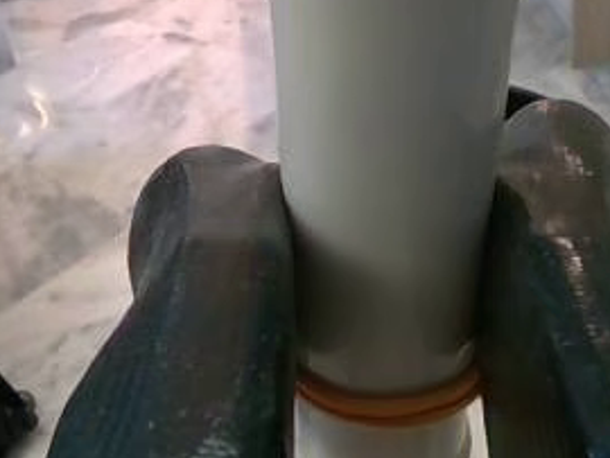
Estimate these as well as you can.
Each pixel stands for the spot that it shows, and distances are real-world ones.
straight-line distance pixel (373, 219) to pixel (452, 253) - 1cm
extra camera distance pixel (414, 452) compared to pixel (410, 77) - 3cm
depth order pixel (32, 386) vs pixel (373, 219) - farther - pixel (32, 386)
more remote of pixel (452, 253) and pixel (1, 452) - pixel (1, 452)
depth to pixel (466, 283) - 9cm
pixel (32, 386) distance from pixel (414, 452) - 114cm
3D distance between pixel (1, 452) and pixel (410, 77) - 110cm
